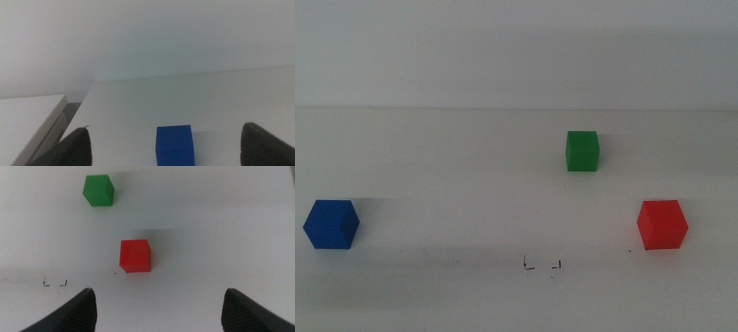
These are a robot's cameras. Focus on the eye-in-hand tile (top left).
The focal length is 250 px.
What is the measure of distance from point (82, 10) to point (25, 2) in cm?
12.5

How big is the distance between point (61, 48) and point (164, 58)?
0.253m

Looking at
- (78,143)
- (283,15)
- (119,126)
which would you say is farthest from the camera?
(283,15)

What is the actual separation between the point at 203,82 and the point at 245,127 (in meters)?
0.480

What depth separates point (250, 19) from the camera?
55.4 centimetres

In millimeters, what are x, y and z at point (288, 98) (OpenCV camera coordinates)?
(276, 30, 476)

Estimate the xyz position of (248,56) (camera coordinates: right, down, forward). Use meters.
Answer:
(0.248, -0.065, 0.594)

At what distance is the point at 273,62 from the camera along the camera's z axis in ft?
1.961

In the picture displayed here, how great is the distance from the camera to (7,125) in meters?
0.508

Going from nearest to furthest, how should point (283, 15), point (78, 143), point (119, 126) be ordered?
point (78, 143), point (119, 126), point (283, 15)

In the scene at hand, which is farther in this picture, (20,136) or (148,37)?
(148,37)

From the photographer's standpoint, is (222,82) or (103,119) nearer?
(103,119)

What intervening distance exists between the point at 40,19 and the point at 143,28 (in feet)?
0.779

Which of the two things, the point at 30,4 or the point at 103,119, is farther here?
the point at 30,4

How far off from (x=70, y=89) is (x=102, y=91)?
113 millimetres

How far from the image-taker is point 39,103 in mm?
578

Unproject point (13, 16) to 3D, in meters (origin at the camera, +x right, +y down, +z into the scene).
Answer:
(-0.308, -0.152, 0.583)

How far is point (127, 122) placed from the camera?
18.61 inches

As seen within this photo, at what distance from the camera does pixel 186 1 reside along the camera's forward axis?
544 mm

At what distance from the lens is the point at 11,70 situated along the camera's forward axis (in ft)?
2.126

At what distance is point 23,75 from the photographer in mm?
654

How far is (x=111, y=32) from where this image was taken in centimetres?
58.7

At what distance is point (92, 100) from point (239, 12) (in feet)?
1.268
